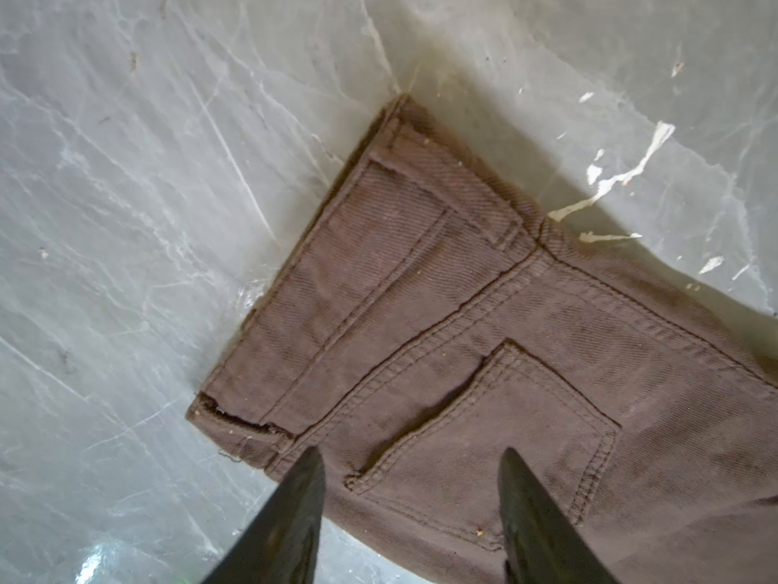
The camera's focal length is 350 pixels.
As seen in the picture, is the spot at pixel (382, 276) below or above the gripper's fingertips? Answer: above
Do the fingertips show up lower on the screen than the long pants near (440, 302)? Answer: yes
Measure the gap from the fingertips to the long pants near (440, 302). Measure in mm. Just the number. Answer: 75
